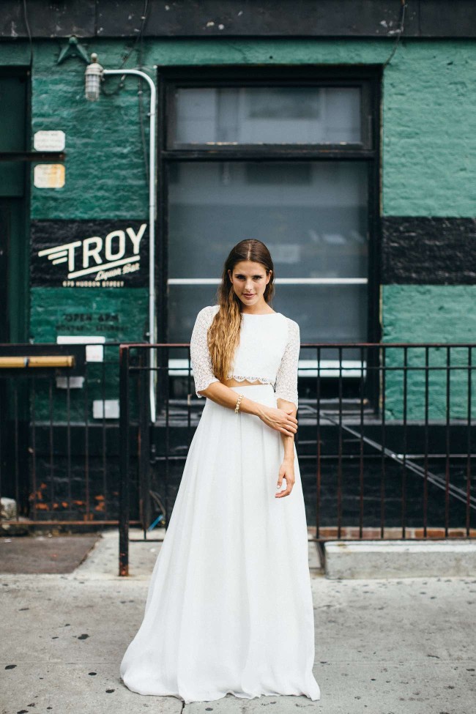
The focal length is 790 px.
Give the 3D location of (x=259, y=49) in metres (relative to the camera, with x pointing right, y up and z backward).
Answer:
(0.18, 2.63, -6.79)

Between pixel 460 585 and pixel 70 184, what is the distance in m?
4.47

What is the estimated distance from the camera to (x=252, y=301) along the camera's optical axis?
3660 mm

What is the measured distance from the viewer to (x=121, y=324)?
685cm

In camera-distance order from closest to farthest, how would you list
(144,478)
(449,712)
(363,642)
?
(449,712) < (363,642) < (144,478)

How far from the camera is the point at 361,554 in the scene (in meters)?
5.42

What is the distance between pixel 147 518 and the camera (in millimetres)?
6145

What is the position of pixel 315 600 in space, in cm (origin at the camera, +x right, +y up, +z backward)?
(50, -155, -508)

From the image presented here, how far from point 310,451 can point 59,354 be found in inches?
89.5

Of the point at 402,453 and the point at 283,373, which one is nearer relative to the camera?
the point at 283,373

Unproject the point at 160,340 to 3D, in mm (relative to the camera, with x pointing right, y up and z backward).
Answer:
(-681, 142, -6996)

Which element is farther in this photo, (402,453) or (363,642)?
(402,453)

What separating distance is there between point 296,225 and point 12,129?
2642 mm

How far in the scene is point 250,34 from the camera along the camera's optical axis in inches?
265

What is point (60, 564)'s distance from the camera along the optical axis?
5.86 metres

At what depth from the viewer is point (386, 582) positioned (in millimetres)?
5379

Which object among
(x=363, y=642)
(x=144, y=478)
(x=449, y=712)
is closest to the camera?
(x=449, y=712)

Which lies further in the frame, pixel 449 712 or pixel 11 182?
pixel 11 182

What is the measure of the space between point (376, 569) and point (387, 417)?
5.61 ft

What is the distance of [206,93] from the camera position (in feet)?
23.0

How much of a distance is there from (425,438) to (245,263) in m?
3.19

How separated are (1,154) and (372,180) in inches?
125

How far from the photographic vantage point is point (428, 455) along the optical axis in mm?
6617
